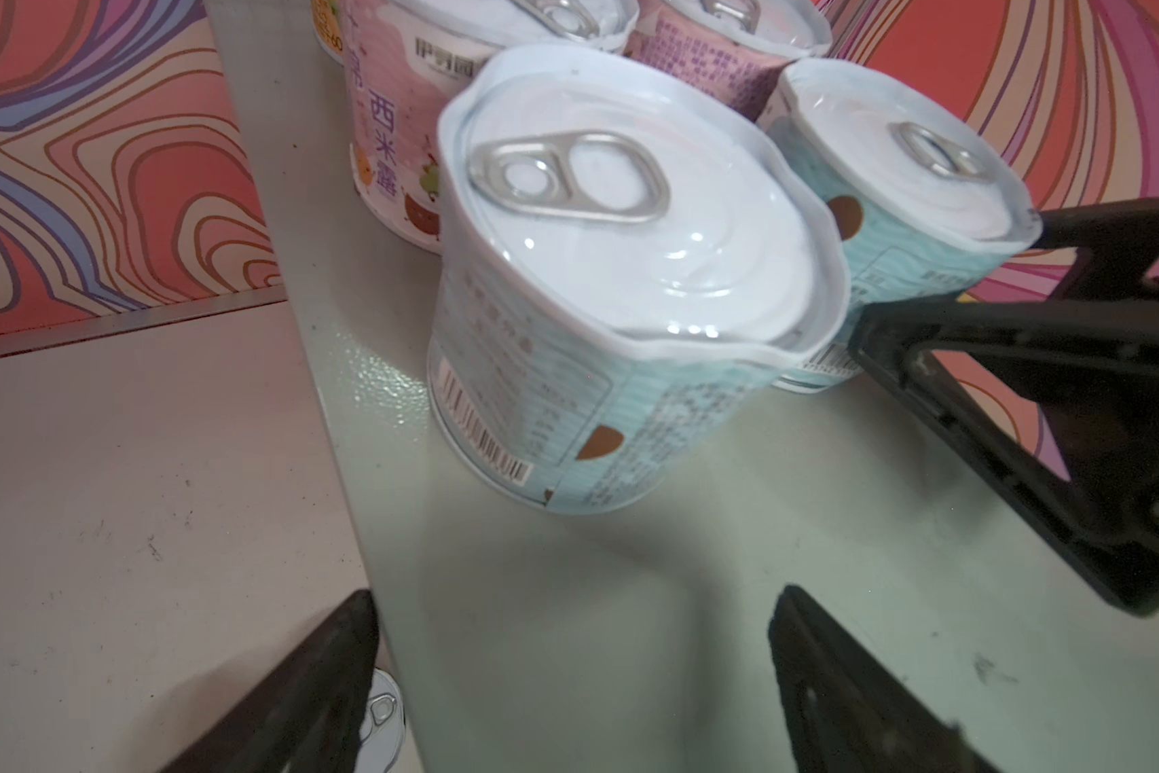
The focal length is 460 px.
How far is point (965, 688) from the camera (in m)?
0.12
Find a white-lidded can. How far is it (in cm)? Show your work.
Location: (647, 276)
Edge pixels: (452, 102), (720, 423)
Span in pixels = √((720 − 452)² + (423 − 102)²) = 418 px
Physical span ≈ 6.7 cm
Depth = focal length × physical span ÷ span in pixels = 460 × 6.7 ÷ 418 = 7.4 cm
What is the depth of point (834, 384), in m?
0.16
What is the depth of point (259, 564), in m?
0.38
